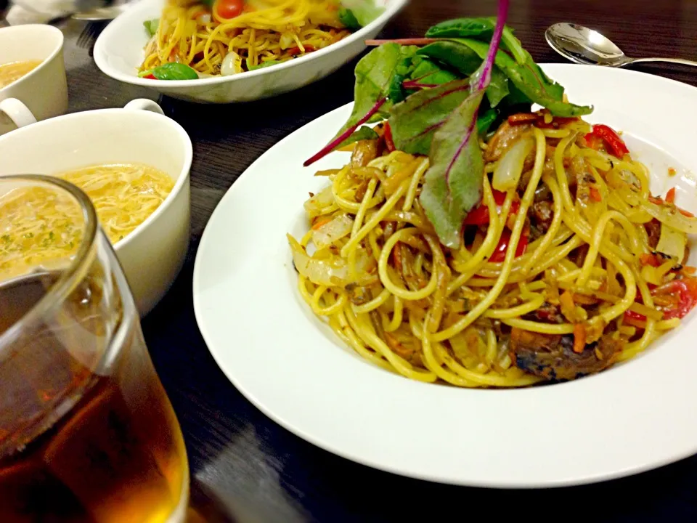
Estimate how far from the lens the red-stemmed chard leaf at pixel <369, 91> is. Measure in cm. Answer in JSON. -> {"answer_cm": 35.7}
What's the range from the camera to the spoon bowl at pixel <584, 45>, in cm? Answer in JSON. -> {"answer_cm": 50.2}
